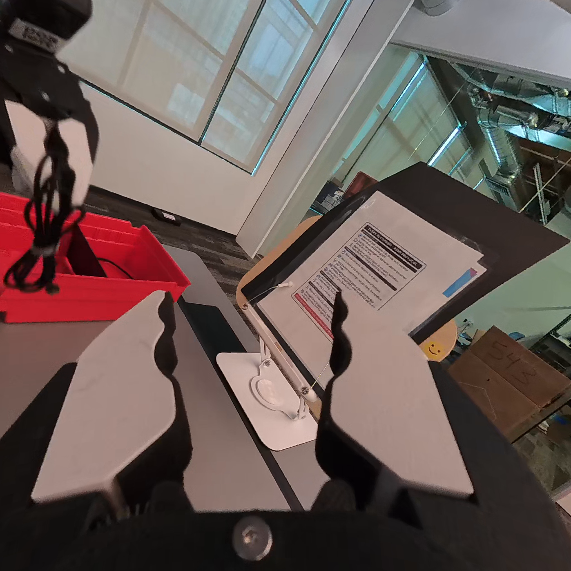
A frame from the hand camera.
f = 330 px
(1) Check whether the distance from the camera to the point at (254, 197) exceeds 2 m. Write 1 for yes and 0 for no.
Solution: 1
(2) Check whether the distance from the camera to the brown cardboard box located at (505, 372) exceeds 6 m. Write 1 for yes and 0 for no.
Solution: 0
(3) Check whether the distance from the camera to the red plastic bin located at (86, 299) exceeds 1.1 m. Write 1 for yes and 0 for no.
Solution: 0
